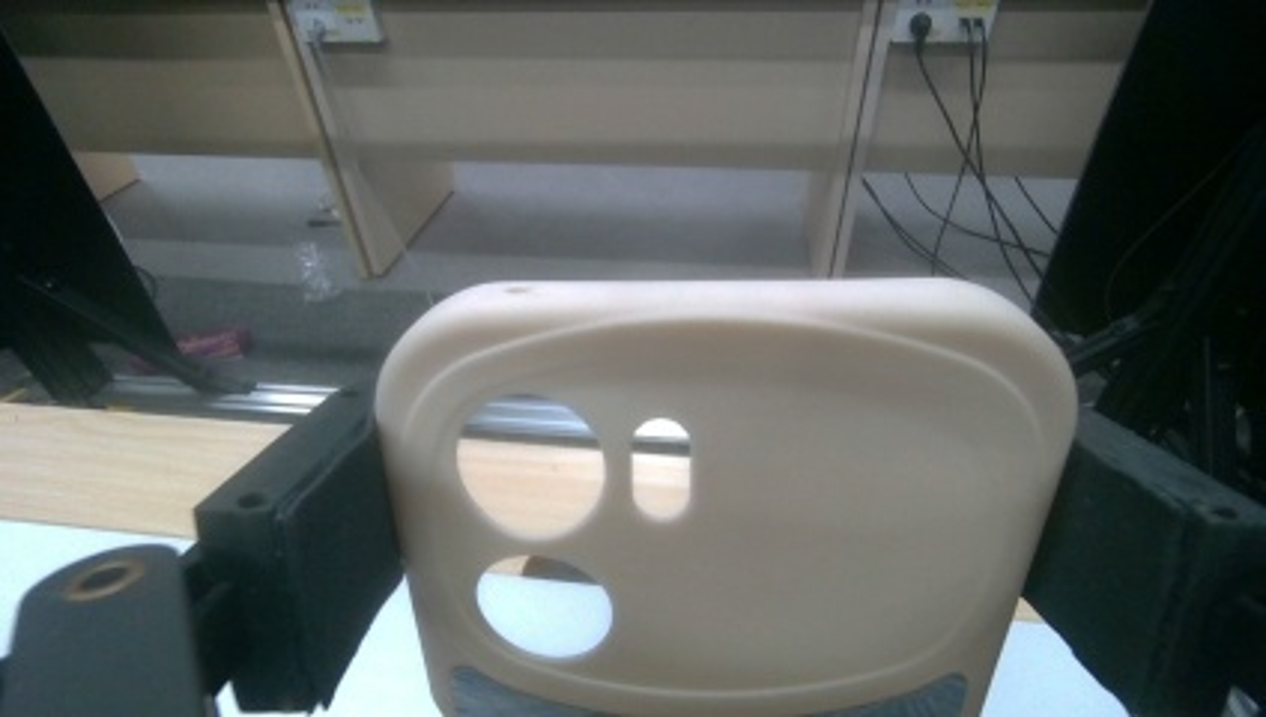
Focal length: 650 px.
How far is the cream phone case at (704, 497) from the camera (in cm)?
7.8
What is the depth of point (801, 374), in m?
0.070
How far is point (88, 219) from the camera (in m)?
1.130
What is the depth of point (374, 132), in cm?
149.3
